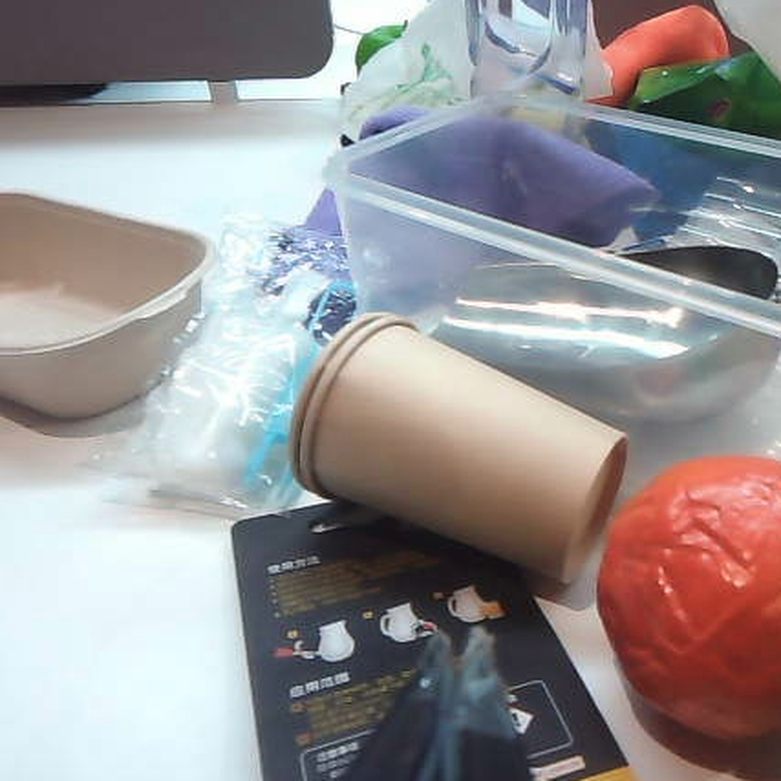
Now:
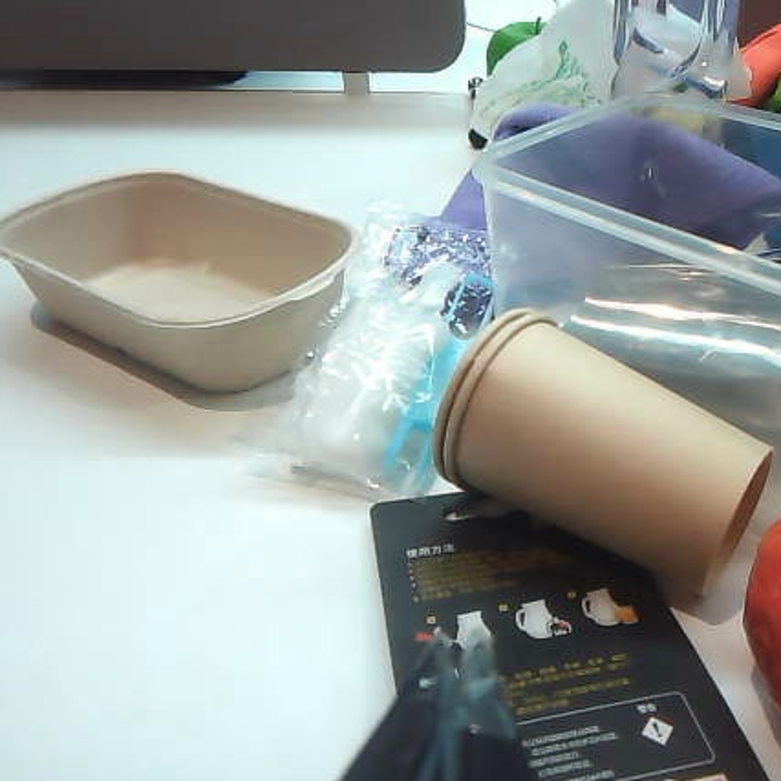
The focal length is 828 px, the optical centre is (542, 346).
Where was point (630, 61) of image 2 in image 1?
[486, 61]
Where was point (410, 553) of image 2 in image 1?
[272, 568]
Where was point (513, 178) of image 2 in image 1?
[365, 183]
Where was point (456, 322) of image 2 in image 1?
[321, 331]
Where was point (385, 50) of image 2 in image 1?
[250, 56]
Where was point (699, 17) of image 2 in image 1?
[548, 16]
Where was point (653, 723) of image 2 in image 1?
[513, 713]
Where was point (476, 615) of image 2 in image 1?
[339, 625]
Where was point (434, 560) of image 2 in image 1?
[297, 574]
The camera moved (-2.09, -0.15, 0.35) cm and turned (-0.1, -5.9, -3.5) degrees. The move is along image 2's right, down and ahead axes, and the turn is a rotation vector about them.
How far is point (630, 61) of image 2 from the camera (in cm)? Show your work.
Same point in image 1: (486, 61)
Lens distortion: small
Without the rotation = (486, 61) rotated by (0.1, 5.9, 3.5) degrees = (589, 59)
Parallax in x = 589 - 630 = -41 px
Pixels from centre = 589 - 542 = 47 px
Depth = (focal length * move right - pixels from centre * move ahead) / parallax = (828 * (-2.09) - 47 * 0.35) / (-41) = (-1730.52 - 16.45) / (-41) = -1746.97 / (-41) = 42.6 cm
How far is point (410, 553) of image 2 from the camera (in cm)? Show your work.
Same point in image 1: (272, 568)
Lens distortion: small
Without the rotation = (272, 568) rotated by (0.1, 5.9, 3.5) degrees = (351, 546)
Parallax in x = 351 - 410 = -59 px
Pixels from centre = 351 - 542 = -191 px
Depth = (focal length * move right - pixels from centre * move ahead) / parallax = (828 * (-2.09) - (-191) * 0.35) / (-59) = (-1730.52 - (-66.85)) / (-59) = -1663.67 / (-59) = 28.2 cm
